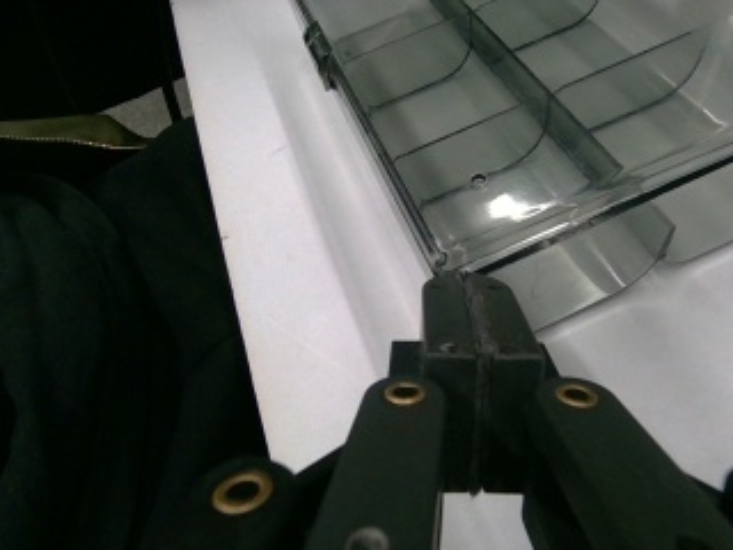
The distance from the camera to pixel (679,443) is 0.115 metres.
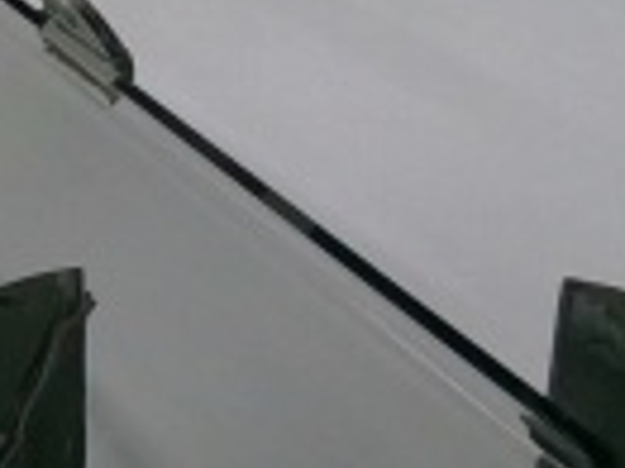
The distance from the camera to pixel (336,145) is 0.209 metres.
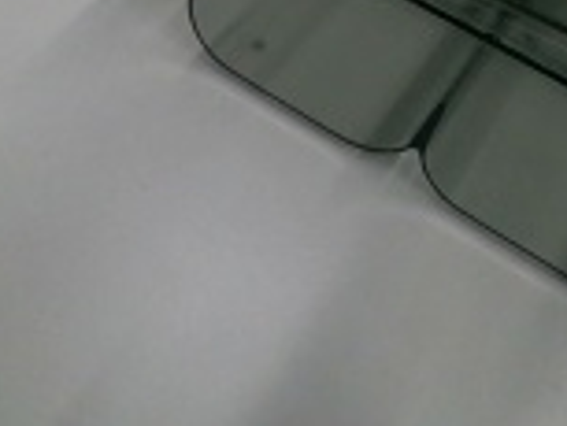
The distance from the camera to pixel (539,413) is 0.166 metres.
